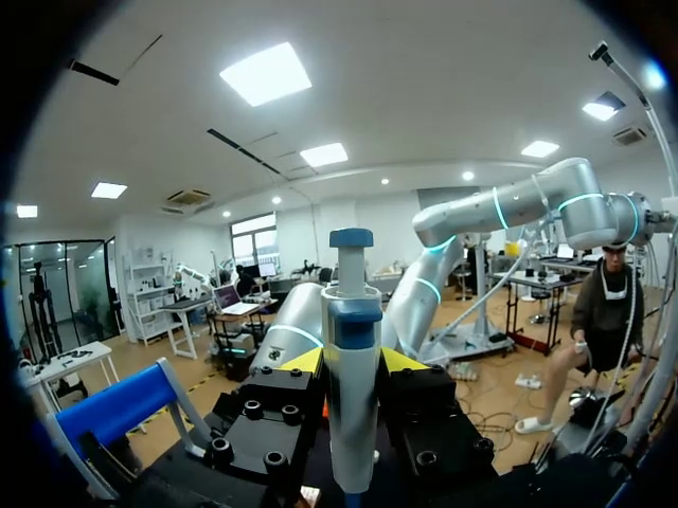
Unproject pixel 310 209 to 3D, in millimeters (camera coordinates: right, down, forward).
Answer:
(-986, -1410, 5512)

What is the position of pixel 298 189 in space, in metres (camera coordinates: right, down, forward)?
(-1.035, -1.498, 4.248)

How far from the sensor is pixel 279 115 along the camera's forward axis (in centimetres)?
184.2

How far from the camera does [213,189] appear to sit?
3327 mm

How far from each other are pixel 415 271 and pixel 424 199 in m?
5.223

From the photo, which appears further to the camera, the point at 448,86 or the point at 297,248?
the point at 297,248

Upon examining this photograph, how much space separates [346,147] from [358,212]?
2474 mm

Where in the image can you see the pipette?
(352,319)

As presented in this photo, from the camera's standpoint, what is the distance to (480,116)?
6.472ft

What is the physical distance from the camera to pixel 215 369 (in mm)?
2109

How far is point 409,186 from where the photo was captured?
191.71 inches

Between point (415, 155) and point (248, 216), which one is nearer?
point (415, 155)

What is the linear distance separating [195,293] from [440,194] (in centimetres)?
567.8

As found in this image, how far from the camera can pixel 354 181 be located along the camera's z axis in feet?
13.749

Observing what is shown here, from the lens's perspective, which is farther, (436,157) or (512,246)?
(512,246)

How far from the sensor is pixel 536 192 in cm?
32.8

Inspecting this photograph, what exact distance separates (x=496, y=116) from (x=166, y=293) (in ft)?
20.867

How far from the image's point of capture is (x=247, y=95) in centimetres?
133.1
